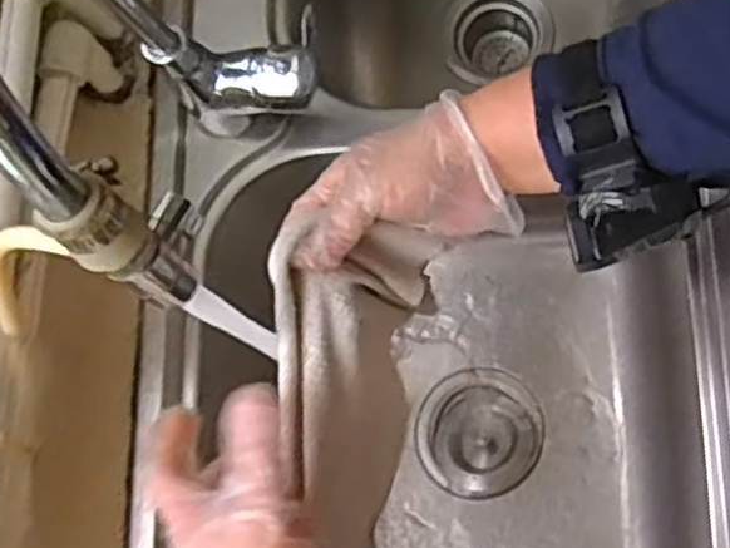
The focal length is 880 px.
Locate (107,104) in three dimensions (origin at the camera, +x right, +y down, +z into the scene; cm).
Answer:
(-17.5, -12.2, 68.1)

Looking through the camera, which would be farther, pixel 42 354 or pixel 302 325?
pixel 42 354

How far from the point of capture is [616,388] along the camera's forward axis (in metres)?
0.737

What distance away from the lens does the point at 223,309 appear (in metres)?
0.448

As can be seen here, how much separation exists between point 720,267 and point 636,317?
0.571 ft

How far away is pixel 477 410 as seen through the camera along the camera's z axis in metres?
0.774

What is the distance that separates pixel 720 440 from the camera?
52.7 cm

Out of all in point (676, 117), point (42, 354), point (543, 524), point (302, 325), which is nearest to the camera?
point (676, 117)

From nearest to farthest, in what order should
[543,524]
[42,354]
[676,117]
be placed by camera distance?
[676,117]
[42,354]
[543,524]

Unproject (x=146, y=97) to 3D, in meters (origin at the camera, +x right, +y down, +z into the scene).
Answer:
(-0.151, -0.129, 0.686)

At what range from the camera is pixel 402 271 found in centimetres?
51.7

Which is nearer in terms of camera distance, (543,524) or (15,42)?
(15,42)

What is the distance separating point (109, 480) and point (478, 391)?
30.3cm

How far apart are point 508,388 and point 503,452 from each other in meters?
0.055

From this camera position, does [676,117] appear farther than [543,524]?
No

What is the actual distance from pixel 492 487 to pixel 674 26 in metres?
0.468

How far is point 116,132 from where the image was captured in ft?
2.237

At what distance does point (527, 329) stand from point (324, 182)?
1.093 feet

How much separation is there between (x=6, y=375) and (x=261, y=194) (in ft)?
0.654

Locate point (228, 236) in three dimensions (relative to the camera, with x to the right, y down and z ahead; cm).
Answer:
(-9.0, -2.8, 66.3)

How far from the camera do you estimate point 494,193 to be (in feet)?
1.503

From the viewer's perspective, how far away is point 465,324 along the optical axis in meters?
0.787

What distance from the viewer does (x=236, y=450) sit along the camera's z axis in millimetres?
447
